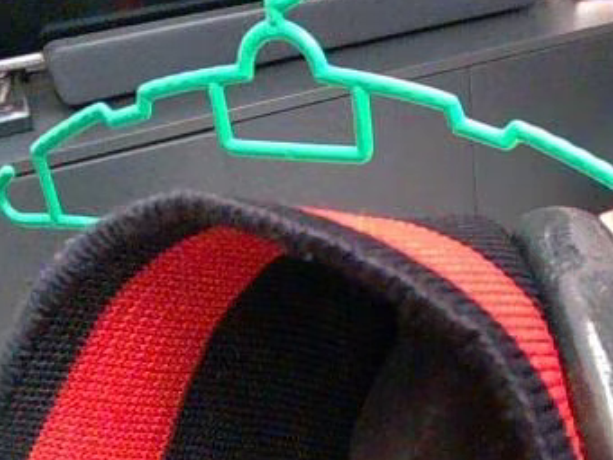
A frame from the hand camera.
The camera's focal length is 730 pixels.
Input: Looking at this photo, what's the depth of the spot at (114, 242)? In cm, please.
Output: roughly 6.9 centimeters
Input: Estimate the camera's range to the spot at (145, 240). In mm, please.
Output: roughly 70 millimeters
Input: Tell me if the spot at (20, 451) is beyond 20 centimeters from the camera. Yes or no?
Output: no
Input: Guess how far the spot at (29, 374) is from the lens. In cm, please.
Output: roughly 7.5 centimeters
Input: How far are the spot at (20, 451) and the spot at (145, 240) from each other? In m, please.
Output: roughly 0.026 meters
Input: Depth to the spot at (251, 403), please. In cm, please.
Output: roughly 8.6 centimeters
